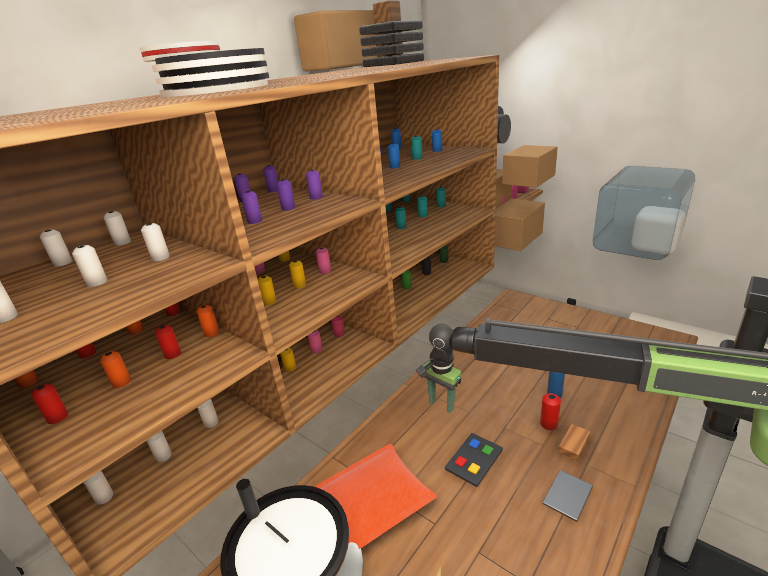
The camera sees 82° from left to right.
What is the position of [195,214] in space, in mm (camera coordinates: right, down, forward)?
(-582, -227, 1376)

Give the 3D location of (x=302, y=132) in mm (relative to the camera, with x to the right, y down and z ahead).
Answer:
(-336, -641, 1837)

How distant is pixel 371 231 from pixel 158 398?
3.195 ft

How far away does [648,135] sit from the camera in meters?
2.90

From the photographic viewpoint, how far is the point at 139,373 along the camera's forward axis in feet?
4.68

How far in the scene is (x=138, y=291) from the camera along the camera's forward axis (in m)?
1.19

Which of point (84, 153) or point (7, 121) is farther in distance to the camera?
point (84, 153)

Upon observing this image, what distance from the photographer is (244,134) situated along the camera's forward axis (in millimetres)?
1914

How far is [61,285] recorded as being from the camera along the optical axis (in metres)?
1.27

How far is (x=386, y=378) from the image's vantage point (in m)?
3.12

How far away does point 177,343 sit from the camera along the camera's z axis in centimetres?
148.8

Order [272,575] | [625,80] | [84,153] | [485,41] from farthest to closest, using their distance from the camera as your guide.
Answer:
1. [485,41]
2. [625,80]
3. [84,153]
4. [272,575]

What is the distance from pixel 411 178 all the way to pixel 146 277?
45.37 inches

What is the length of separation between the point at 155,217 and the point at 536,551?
1.59 m

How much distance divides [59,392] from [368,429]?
1.00 metres

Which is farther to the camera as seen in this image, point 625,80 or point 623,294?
point 623,294

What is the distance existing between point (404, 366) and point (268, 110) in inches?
77.59

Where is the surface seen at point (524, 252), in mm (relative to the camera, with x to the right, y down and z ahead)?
(1205, -305, 3822)

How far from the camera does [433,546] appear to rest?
1228mm

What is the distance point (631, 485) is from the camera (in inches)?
52.58

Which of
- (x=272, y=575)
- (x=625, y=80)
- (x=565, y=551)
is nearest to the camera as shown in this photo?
(x=272, y=575)

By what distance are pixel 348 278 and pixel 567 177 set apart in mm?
2240

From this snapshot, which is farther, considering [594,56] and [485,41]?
[485,41]
